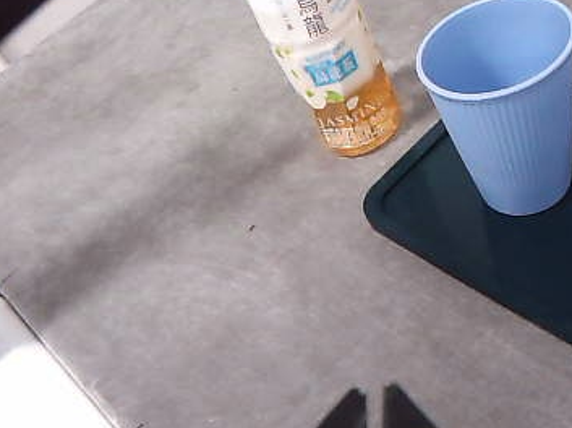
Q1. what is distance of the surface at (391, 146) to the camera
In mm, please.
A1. 529 mm

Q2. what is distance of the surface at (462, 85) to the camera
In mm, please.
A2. 421 mm

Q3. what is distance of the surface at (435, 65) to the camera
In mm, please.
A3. 405 mm

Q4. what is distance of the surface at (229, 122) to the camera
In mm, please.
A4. 636 mm

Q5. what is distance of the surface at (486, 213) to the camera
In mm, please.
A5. 446 mm

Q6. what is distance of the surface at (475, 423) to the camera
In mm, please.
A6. 362 mm

